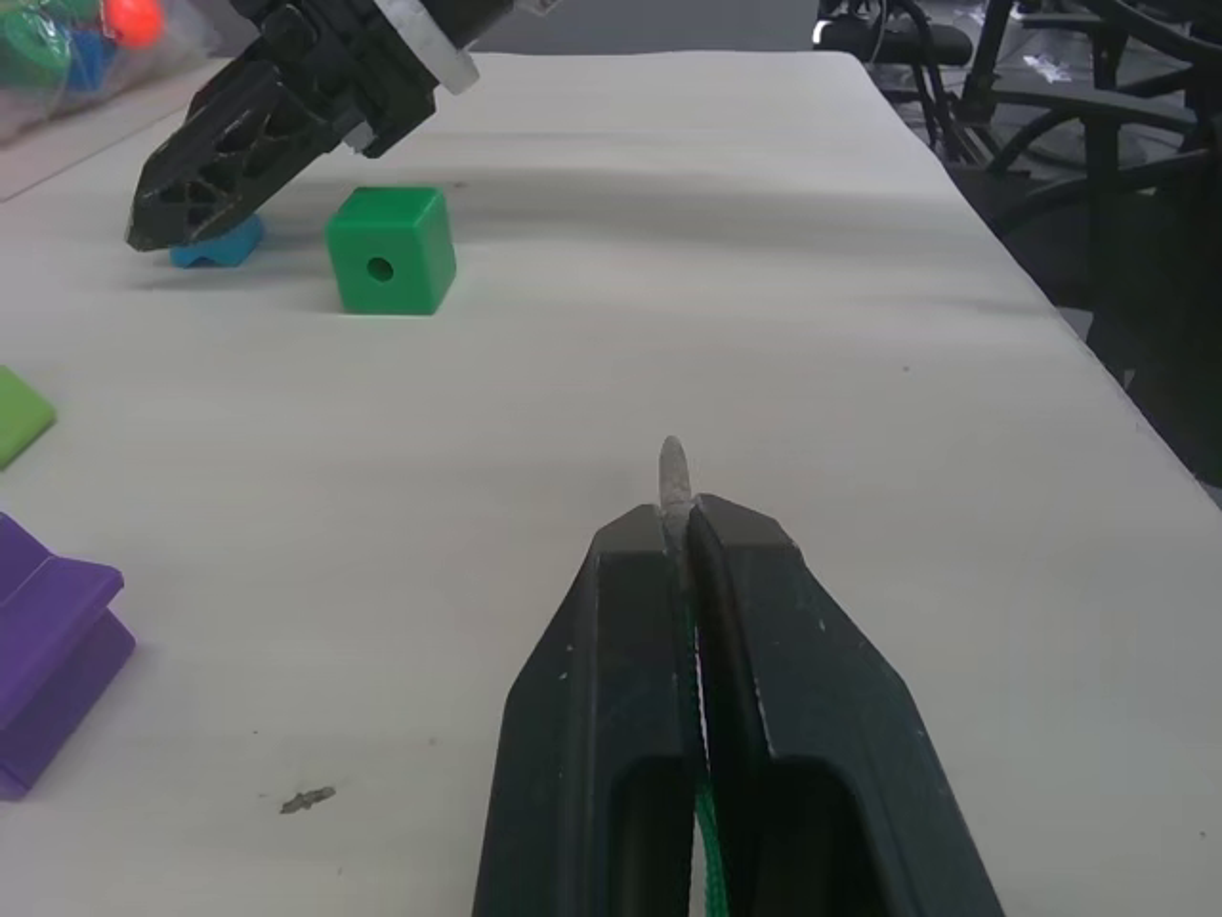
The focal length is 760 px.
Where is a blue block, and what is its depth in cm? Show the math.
Pixel: (226, 249)
Endpoints: (180, 267), (261, 234)
Apparent size = √((261 − 180)² + (267 − 234)²) = 87 px
Actual size ≈ 2.9 cm
Depth = focal length × actual size ÷ apparent size = 760 × 2.9 ÷ 87 = 25.3 cm
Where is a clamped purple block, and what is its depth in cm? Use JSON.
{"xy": [65, 644], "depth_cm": 11.5}
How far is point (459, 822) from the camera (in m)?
0.108
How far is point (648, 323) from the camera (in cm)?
22.1
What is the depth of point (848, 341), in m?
0.211
